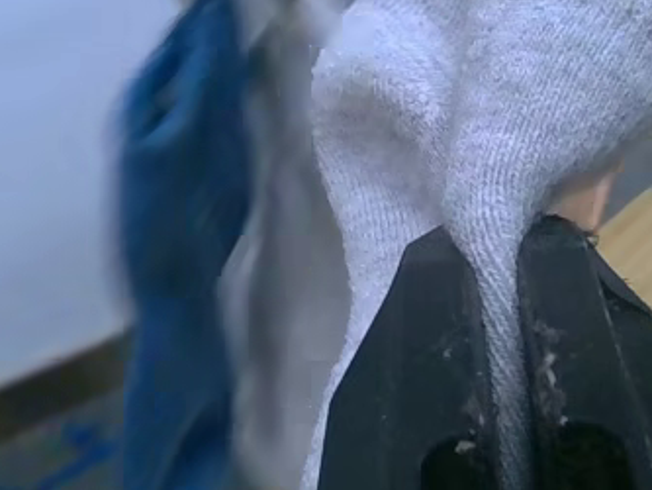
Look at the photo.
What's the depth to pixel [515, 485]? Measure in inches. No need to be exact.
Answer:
Close to 3 in.
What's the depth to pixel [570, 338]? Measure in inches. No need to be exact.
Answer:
Close to 3 in.
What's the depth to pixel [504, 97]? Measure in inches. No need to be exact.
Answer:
Close to 3 in.
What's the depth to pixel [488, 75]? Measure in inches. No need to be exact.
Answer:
Close to 4 in.
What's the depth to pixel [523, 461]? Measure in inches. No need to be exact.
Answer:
Close to 3 in.
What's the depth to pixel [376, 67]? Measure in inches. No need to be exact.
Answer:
Close to 4 in.
